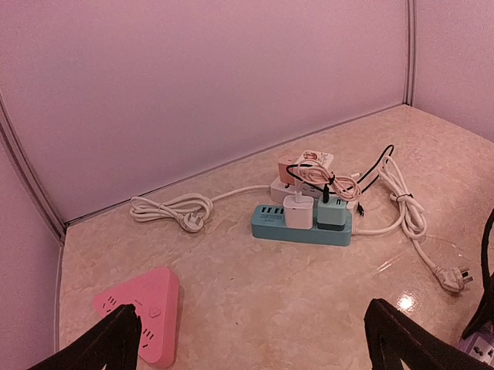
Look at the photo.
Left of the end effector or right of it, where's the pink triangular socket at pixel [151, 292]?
left
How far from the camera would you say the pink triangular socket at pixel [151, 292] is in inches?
That's 12.6 inches.
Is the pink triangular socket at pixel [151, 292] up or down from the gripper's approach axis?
It's down.
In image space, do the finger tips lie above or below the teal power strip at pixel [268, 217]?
In the photo, the finger tips are below the teal power strip at pixel [268, 217].
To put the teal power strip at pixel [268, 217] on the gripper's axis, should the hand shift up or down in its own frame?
Move the gripper down.
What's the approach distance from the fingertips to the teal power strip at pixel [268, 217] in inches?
11.8 inches in the pointing direction.
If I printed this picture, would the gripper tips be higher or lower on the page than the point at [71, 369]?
The gripper tips are higher in the picture.
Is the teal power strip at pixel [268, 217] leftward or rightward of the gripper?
Right, judging by the image.
